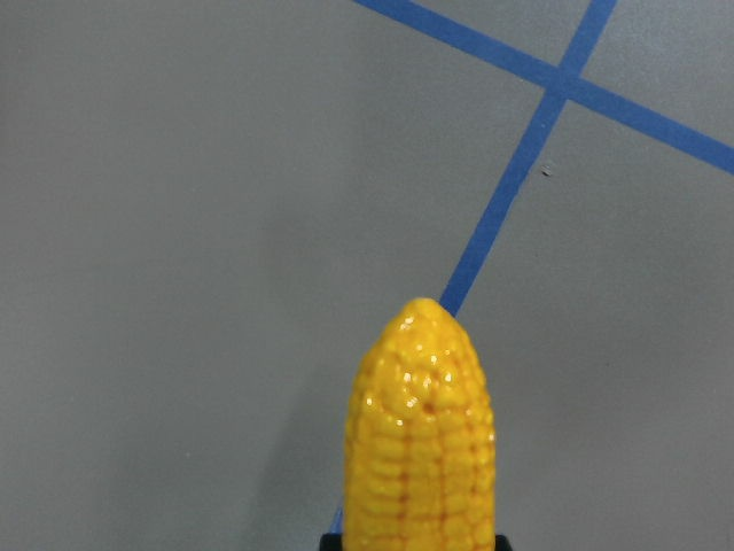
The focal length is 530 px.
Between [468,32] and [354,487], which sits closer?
[354,487]

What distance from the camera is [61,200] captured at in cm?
25.7

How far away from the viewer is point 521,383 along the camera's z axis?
0.242m

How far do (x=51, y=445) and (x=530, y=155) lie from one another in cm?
27.2

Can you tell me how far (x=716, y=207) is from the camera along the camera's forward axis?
230mm

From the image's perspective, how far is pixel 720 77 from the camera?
226 mm

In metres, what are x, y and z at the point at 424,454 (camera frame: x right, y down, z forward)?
(0.014, 0.044, 0.130)

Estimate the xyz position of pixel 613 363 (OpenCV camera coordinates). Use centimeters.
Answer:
(11.0, 4.0, 23.8)

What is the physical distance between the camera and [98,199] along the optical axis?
255 millimetres

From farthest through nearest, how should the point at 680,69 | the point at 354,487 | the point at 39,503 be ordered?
the point at 39,503, the point at 680,69, the point at 354,487

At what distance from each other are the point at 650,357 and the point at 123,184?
10.12 inches

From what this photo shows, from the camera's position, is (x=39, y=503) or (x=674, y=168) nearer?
(x=674, y=168)

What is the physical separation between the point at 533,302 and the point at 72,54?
246 mm

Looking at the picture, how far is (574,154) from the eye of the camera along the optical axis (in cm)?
23.4

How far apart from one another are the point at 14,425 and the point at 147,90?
18.1 centimetres

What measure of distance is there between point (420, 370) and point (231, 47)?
186mm

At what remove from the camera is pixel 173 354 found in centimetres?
25.6

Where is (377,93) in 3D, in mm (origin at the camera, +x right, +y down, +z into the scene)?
(5, -82, 240)

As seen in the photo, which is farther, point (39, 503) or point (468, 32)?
point (39, 503)

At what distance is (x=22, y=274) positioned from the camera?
26.1 cm

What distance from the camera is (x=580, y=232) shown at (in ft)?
0.773

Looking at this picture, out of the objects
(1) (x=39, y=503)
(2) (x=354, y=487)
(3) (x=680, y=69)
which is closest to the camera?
(2) (x=354, y=487)

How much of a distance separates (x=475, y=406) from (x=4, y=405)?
251 mm
